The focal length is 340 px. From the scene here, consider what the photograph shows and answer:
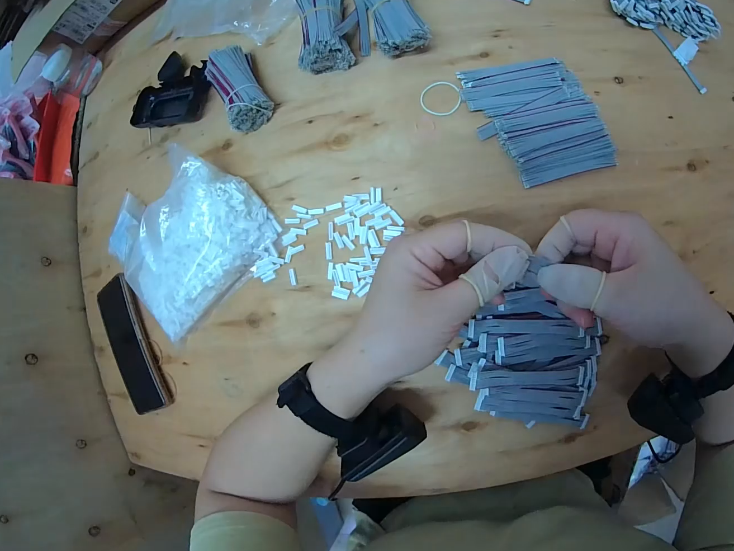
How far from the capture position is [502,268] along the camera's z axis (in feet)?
0.572

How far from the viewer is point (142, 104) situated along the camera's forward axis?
313 mm

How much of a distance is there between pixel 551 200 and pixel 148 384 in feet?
1.428

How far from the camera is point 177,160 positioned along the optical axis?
259 mm

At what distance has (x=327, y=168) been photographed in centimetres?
27.1

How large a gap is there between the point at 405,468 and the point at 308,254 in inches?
8.04

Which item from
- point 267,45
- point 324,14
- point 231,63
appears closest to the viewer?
point 324,14

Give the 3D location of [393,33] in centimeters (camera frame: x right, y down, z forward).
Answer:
(2.0, -18.9, 22.1)

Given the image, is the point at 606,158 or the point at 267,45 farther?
the point at 267,45

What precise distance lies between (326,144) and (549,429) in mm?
300

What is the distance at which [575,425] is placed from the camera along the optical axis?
22.5cm

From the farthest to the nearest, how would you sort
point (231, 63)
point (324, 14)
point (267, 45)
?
point (267, 45), point (231, 63), point (324, 14)

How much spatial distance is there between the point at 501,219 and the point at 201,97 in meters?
0.323

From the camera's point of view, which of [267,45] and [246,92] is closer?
[246,92]

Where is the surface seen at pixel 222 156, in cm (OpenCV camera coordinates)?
(-14.0, -11.3, 29.7)

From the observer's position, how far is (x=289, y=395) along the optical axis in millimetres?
207

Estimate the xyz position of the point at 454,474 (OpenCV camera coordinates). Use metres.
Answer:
(0.075, 0.175, 0.257)

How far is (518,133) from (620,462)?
0.851 meters

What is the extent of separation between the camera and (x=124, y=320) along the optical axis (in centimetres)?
32.4

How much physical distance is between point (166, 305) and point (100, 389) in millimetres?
274

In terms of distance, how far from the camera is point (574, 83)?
0.209 metres

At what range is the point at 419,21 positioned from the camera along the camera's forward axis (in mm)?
216
